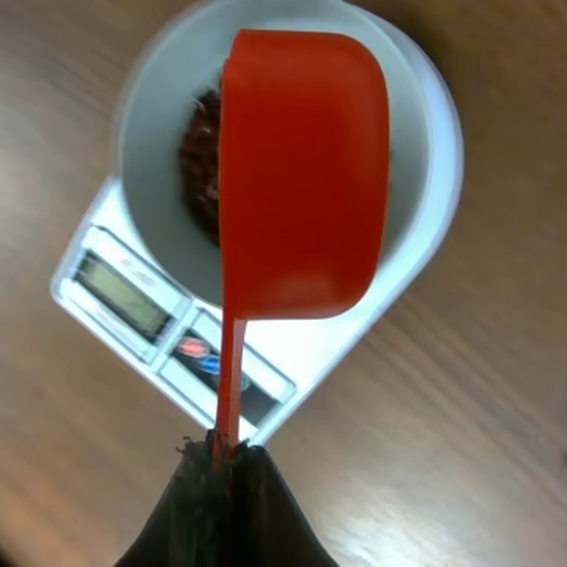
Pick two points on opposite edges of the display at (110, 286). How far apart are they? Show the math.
Real size ≈ 6.1 cm
Edge pixels: (82, 262), (161, 330)
Apparent size = √((161 - 82)² + (330 - 262)²) = 104 px
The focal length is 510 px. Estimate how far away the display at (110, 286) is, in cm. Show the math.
Depth = focal length · real size / apparent size = 510 · 6.1 / 104 = 29.9 cm
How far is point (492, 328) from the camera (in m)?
0.26
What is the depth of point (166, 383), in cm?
30.3
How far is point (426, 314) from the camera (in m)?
0.27
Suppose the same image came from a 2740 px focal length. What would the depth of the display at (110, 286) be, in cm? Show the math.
Depth = focal length · real size / apparent size = 2740 · 6.1 / 104 = 160.7 cm
